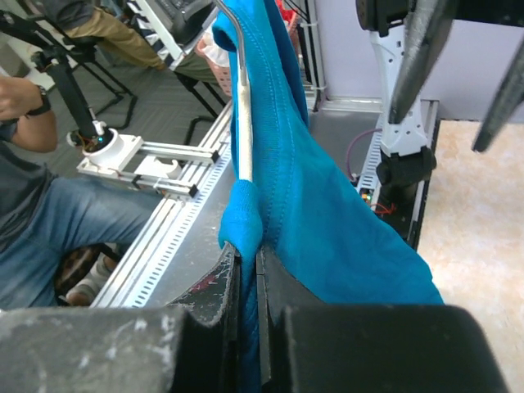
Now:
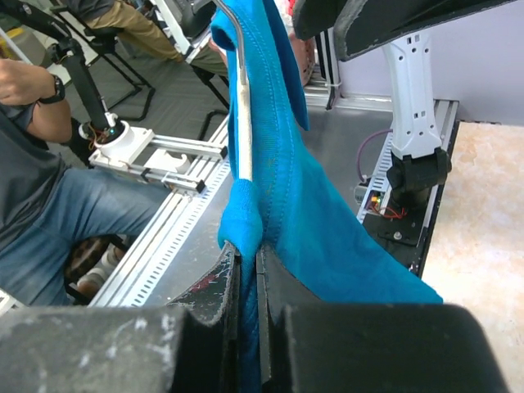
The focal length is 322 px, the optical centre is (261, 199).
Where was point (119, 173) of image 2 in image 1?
[109, 180]
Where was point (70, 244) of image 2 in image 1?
[59, 255]
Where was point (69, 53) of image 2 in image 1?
[53, 62]
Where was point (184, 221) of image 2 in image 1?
[178, 226]
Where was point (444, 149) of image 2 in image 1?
[429, 147]
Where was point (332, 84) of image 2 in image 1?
[318, 87]
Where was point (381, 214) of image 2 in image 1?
[372, 210]
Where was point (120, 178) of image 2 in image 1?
[110, 186]
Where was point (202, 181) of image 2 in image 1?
[195, 185]
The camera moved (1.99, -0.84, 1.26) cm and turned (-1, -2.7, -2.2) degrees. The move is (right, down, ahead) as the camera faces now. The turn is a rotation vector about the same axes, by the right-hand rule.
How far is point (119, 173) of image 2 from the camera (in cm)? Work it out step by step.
Match in image 1: (109, 180)
Lens distortion: small
Without the rotation = (109, 180) rotated by (1, 2.7, 2.2) degrees = (128, 169)
Shift in x = 128 - 119 = 9 px, too small to triangulate
Depth by eye ~ 94.2 cm
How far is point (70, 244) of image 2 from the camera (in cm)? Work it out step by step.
Match in image 1: (59, 255)
Lens distortion: small
Without the rotation = (59, 255) rotated by (1, 2.7, 2.2) degrees = (78, 240)
Shift in x = 78 - 70 = 8 px, too small to triangulate
Depth by eye ~ 99.3 cm
